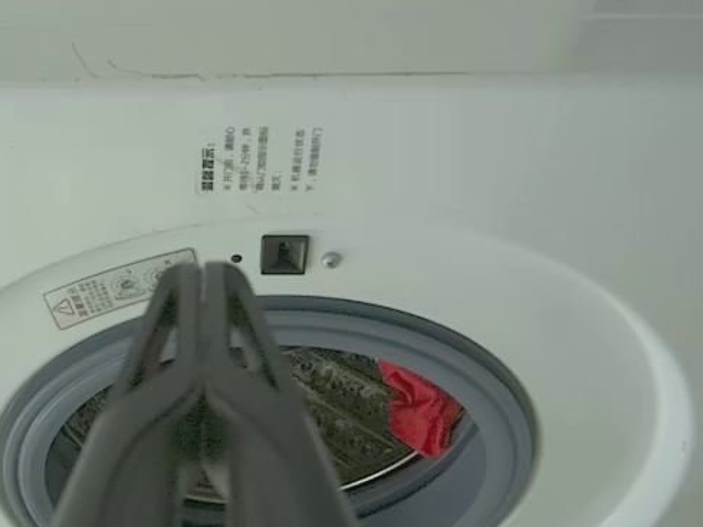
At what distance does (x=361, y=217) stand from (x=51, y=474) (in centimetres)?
28.0

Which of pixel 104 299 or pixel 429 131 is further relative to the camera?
pixel 104 299

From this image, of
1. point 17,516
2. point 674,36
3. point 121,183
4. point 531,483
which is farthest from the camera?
point 531,483

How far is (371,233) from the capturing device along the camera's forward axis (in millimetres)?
335

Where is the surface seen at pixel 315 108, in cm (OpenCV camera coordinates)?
(-1.4, -5.8, 26.8)

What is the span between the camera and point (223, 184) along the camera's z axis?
28.1cm

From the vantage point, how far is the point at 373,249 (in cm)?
34.4

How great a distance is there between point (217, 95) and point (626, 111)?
0.511 feet

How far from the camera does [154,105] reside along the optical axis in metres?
0.254

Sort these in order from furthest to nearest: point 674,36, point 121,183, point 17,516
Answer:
point 17,516 > point 674,36 > point 121,183

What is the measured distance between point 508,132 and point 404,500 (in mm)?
391

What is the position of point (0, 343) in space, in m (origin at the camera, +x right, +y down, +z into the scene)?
(-0.182, 0.043, 0.343)

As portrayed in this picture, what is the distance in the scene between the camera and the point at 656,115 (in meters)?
0.299

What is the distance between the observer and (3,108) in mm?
243

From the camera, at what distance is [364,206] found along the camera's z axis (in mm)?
300

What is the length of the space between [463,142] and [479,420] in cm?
20.7

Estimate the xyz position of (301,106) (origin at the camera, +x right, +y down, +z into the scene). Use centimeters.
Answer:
(-1.9, -5.9, 26.6)

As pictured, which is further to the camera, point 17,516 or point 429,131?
point 17,516

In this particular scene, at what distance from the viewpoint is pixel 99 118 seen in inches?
9.95

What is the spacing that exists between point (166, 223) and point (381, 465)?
1.377 feet

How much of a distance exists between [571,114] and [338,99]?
90mm

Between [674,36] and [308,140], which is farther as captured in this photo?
[674,36]

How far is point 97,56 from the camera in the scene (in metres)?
0.257
